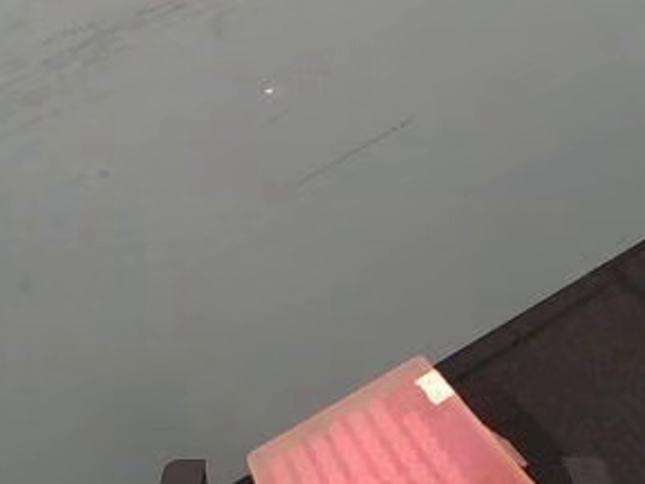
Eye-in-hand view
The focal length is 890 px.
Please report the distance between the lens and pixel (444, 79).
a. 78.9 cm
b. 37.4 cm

a. 78.9 cm

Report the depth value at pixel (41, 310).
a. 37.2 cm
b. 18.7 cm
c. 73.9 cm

c. 73.9 cm

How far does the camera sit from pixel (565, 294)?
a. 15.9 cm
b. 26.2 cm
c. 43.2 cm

c. 43.2 cm

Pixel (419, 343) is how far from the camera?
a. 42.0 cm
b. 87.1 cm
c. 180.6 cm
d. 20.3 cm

b. 87.1 cm

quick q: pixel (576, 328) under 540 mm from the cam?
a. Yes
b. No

a. Yes

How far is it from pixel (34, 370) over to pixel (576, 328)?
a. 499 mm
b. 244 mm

a. 499 mm

